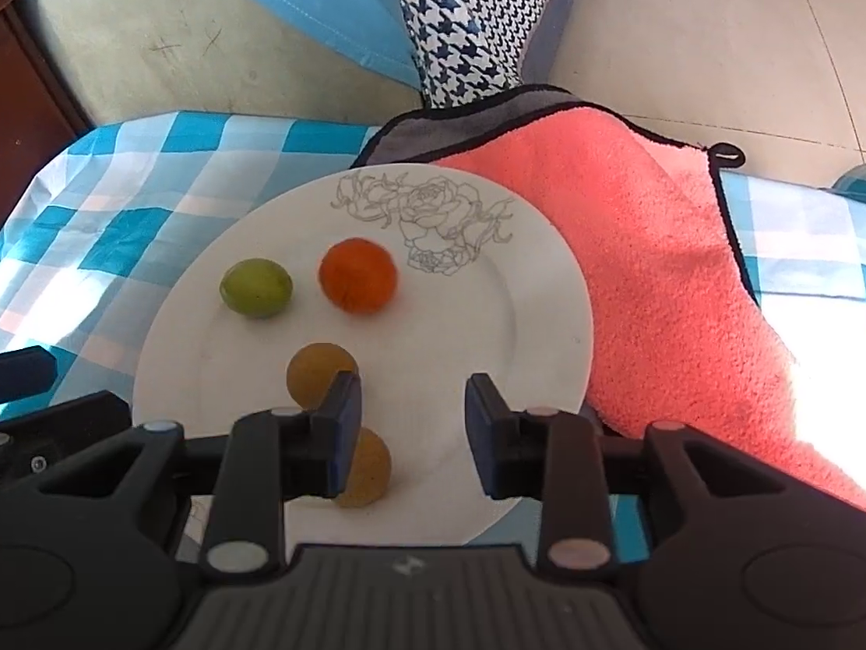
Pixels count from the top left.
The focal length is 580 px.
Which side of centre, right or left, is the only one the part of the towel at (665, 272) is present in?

right

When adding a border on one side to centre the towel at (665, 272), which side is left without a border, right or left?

left

